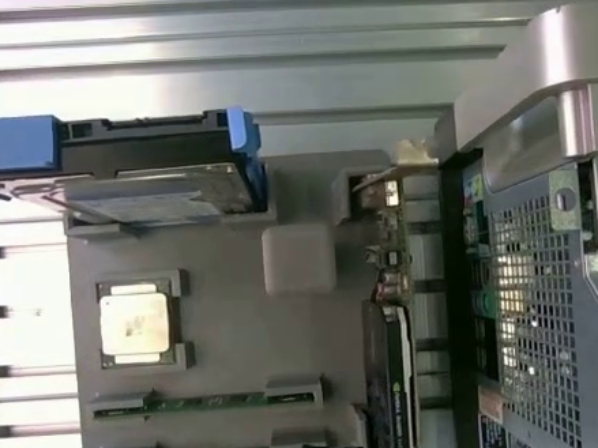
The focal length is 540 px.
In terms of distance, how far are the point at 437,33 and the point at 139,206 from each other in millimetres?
241

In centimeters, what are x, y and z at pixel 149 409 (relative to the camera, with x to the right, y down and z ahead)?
(-9.3, 11.5, 32.7)

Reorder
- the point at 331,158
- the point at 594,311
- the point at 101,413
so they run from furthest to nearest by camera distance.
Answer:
the point at 331,158 → the point at 101,413 → the point at 594,311

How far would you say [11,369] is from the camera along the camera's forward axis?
1.165 ft

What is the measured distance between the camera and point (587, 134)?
205 mm

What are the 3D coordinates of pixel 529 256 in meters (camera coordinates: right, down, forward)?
(0.113, 0.016, 0.260)

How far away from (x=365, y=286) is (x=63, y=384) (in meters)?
0.21

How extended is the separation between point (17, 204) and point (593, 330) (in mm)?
350

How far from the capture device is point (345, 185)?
0.32 metres

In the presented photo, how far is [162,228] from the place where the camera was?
35.5 centimetres

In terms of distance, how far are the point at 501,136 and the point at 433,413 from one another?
0.605ft

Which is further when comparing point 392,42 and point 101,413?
point 392,42

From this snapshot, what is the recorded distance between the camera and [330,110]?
0.38m

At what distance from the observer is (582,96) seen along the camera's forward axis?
207 millimetres

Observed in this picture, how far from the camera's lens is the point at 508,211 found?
282mm

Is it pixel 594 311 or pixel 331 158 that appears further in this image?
pixel 331 158

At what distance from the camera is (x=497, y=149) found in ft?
1.01

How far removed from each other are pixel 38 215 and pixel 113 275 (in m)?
0.07

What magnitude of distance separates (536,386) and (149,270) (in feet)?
0.79

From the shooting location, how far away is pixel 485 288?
0.32 meters

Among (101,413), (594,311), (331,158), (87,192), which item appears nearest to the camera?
(594,311)

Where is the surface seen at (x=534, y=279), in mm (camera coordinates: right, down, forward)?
(113, 27, 254)

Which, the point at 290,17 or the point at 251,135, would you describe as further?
the point at 290,17
